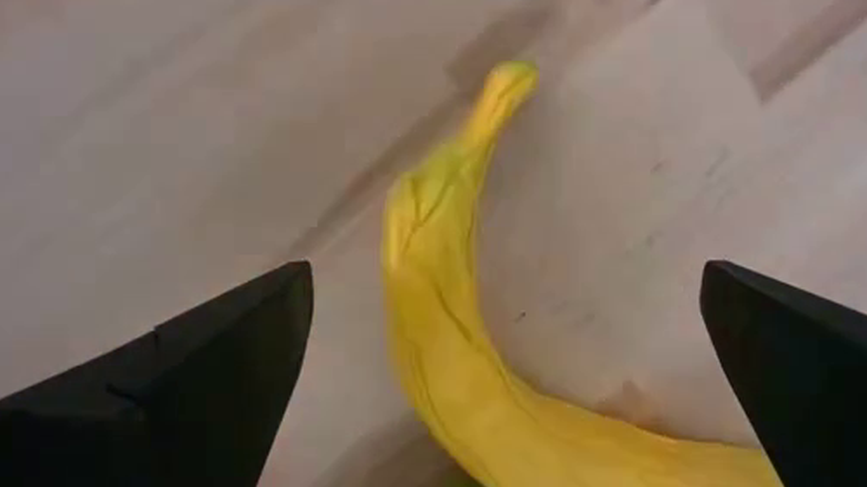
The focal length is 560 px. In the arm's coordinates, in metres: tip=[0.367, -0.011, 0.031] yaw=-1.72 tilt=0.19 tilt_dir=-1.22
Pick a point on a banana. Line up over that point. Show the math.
Banana: pixel (465, 335)
Going straight down, the gripper lands at: (471, 213)
Gap right in the image: about -0.007 m
Gap up in the image: about -0.020 m
Image right, in the arm's axes = (cos(yaw), sin(yaw)) = (cos(-1.72), sin(-1.72)) = (-0.149, -0.989)
Image up, in the arm's axes = (-sin(yaw), cos(yaw)) = (0.989, -0.149)
Move = gap right * image right + gap up * image up = -0.007 * (-0.149, -0.989) + (-0.020) * (0.989, -0.149) = (-0.019, 0.010) m
New position = tip + move = (0.367, -0.011) + (-0.019, 0.010) = (0.348, -0.001) m
Length of the move = sqrt((-0.019)^2 + 0.010^2) = 0.021 m
Lined up before the move (within 0.02 m)? 0.021 >= 0.02, so no
